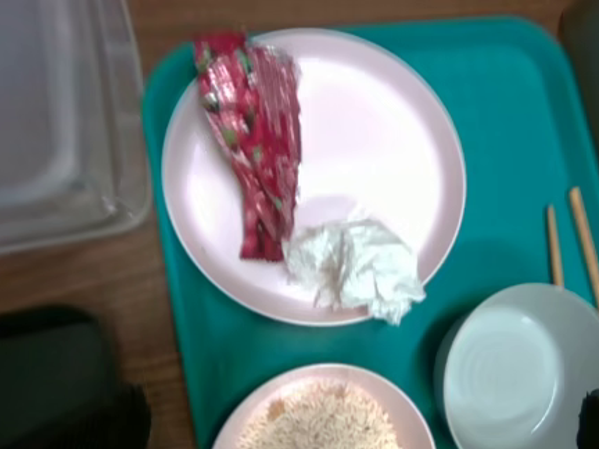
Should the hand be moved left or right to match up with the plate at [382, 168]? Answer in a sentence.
In this image, the plate at [382, 168] sits on the gripper's right.

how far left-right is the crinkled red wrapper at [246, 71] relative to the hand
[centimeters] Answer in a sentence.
The off-center distance of the crinkled red wrapper at [246, 71] from the gripper centerline is 6.9 centimeters to the left.

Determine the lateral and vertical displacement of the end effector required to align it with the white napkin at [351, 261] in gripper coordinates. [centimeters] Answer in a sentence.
Aligning the claw with the white napkin at [351, 261] in the gripper's frame takes 0.8 centimeters to the left and 4.6 centimeters down.

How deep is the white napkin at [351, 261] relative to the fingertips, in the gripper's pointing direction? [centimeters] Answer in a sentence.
Along where the gripper points, the separation between its tips and the white napkin at [351, 261] is 15.3 centimeters.

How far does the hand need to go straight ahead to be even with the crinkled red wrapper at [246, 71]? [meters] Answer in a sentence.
The remaining forward travel before the fingers are even with the crinkled red wrapper at [246, 71] is 0.206 meters.

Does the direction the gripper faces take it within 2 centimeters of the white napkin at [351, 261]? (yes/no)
no

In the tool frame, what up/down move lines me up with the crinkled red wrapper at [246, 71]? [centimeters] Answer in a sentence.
The gripper's vertical error to the crinkled red wrapper at [246, 71], expressed in its own frame, is 5.0 centimeters up.

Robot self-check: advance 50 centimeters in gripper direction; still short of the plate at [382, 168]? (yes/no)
no

